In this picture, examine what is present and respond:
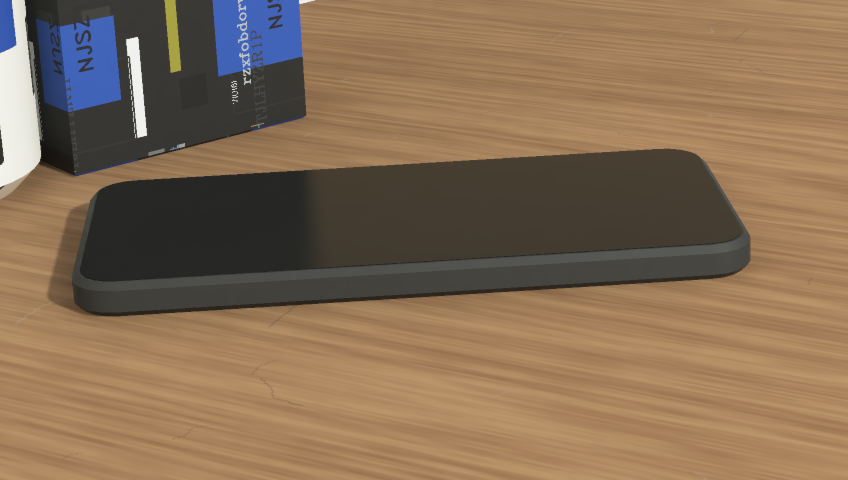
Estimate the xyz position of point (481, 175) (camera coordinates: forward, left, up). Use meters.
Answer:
(0.532, -0.014, 0.016)

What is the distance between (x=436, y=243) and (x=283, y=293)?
0.122 feet

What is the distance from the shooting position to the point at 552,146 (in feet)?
1.90

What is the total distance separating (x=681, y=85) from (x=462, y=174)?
117 mm

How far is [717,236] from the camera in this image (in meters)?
0.48

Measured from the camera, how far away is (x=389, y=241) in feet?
1.61

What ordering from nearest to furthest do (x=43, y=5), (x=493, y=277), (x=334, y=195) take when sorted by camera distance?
(x=493, y=277) < (x=334, y=195) < (x=43, y=5)

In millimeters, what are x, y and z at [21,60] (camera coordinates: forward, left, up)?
(550, 101, 45)

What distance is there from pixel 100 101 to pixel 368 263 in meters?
0.12

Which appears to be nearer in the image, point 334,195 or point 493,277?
point 493,277

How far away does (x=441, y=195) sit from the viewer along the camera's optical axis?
520 mm

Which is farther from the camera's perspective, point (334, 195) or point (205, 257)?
point (334, 195)

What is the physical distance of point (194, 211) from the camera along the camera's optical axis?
1.694 feet

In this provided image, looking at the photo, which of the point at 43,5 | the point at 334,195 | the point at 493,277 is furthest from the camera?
the point at 43,5

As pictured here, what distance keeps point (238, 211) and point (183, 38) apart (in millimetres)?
83

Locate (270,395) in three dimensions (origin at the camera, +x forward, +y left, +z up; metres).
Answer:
(0.435, 0.030, -0.031)

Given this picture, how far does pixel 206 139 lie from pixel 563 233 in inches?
5.46

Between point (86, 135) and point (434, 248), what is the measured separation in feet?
0.41

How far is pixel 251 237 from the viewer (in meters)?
0.50

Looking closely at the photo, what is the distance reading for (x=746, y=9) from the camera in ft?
2.31

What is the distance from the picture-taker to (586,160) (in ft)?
1.77

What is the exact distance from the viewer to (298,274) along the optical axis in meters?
0.48
